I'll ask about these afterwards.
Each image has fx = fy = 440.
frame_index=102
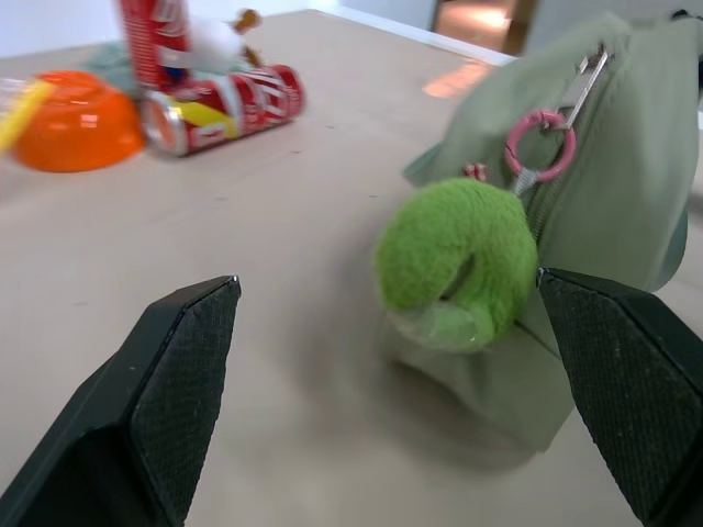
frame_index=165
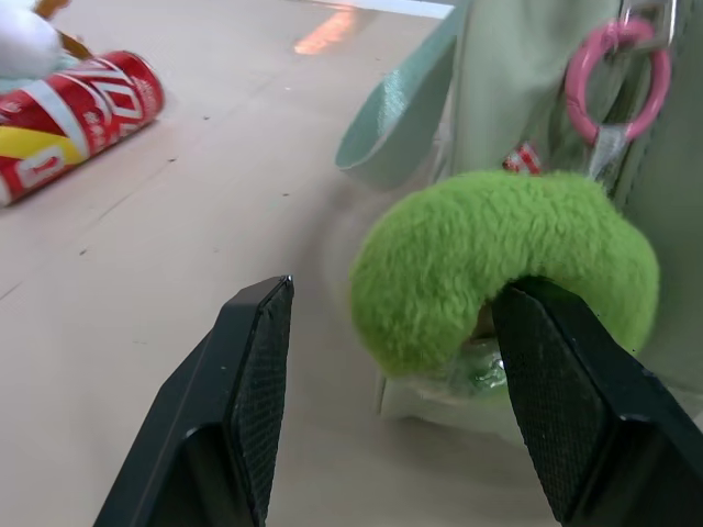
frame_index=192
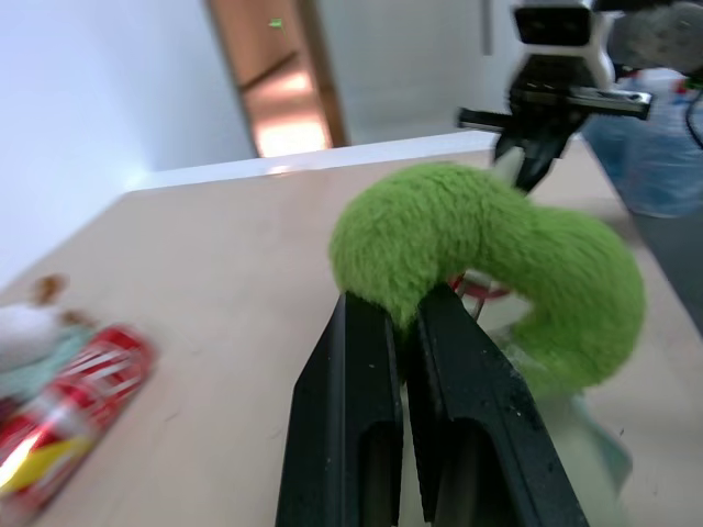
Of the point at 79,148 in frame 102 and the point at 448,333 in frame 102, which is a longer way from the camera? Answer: The point at 79,148 in frame 102.
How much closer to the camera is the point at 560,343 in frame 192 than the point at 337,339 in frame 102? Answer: 16.0 cm.
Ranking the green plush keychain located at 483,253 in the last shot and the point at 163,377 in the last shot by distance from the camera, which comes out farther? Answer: The point at 163,377 in the last shot.
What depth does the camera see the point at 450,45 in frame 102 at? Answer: 72.7 cm.
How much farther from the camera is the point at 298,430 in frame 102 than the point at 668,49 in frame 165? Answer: 10.4 cm.
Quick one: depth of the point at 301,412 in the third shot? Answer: 6.3 cm.
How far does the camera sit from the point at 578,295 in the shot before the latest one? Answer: 8.5 cm.
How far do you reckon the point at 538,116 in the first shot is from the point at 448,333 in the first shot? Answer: 8.3 cm.
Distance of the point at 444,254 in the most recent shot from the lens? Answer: 7.8 cm.
